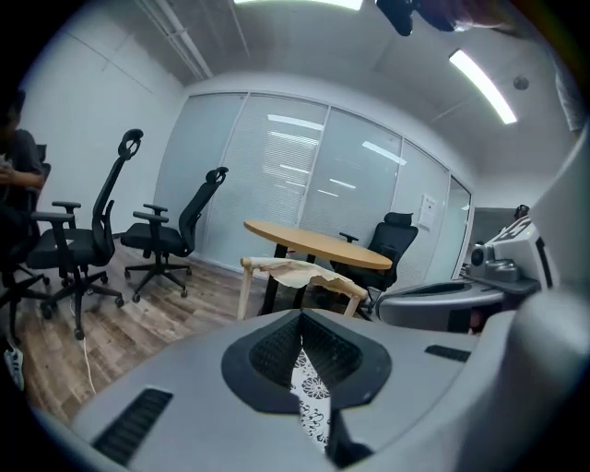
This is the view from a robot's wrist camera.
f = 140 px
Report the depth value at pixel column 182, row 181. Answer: about 145 cm
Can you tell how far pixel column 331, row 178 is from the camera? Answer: about 147 cm
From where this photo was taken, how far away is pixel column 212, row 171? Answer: about 113 cm
